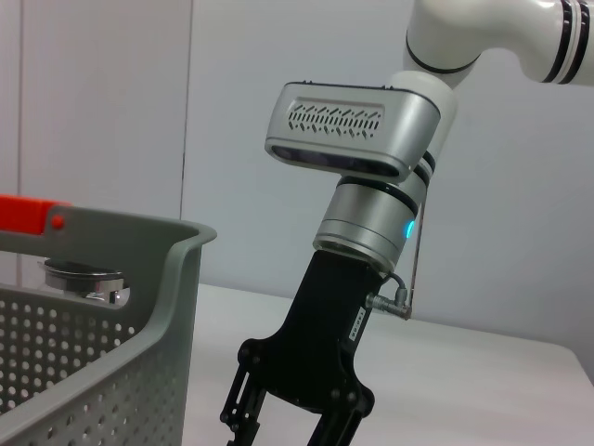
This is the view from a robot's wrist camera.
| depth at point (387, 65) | 32 inches. |
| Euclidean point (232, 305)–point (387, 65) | 16 inches. |
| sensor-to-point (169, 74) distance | 33 inches. |
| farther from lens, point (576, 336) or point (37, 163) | Point (576, 336). |
